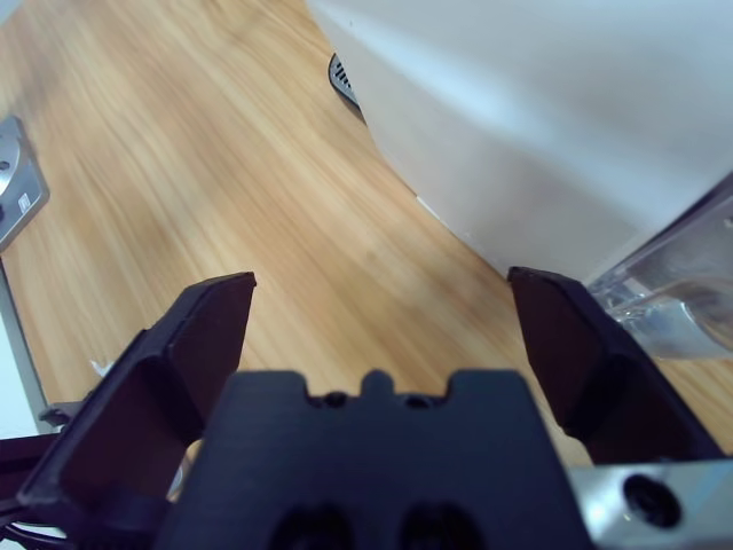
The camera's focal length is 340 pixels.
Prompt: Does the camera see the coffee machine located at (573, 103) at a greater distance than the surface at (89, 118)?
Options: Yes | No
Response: No

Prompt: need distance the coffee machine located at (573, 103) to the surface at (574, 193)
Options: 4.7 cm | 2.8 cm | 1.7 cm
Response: 2.8 cm

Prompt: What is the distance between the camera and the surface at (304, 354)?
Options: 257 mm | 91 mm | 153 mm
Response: 257 mm

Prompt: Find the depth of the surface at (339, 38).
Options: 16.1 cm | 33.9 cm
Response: 16.1 cm

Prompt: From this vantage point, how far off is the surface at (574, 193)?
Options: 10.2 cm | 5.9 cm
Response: 10.2 cm

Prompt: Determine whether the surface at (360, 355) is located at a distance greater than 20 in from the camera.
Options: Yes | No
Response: No

